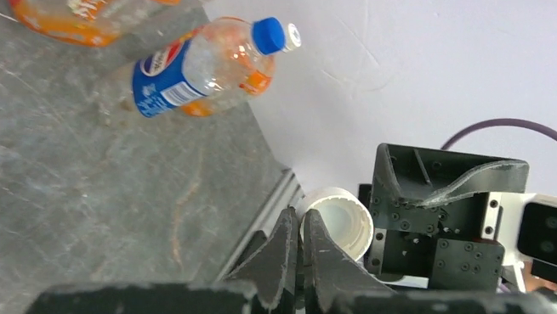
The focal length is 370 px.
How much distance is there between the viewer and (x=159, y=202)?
1.544 ft

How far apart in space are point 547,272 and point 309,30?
54.5 cm

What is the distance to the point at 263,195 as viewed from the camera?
0.687 meters

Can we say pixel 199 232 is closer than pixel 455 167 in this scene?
No

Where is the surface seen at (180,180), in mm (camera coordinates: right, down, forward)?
(-133, 32, 512)

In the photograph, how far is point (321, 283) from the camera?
0.248 ft

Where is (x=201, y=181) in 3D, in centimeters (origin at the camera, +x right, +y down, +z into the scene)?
(-11.2, 3.6, 54.9)

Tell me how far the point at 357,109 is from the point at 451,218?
465 millimetres

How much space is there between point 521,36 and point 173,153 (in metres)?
0.566

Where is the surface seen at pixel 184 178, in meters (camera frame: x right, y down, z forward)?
(-0.130, 0.030, 0.520)

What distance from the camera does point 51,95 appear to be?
15.27 inches

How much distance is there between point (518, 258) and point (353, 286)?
0.258 m

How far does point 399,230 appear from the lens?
0.839 ft

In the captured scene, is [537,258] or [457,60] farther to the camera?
[457,60]

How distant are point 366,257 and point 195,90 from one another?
223 mm

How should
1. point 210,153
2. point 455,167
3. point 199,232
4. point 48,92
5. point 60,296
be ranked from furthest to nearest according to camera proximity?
point 210,153 > point 199,232 > point 48,92 > point 455,167 > point 60,296

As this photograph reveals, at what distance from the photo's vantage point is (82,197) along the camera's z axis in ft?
1.268

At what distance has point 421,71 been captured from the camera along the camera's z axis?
63.8 cm

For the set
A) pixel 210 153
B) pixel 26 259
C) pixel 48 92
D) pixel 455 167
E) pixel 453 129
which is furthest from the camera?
pixel 453 129

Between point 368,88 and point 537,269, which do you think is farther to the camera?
point 368,88

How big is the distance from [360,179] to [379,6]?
0.342 metres

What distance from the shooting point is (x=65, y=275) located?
35.1 cm

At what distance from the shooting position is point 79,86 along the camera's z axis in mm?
417
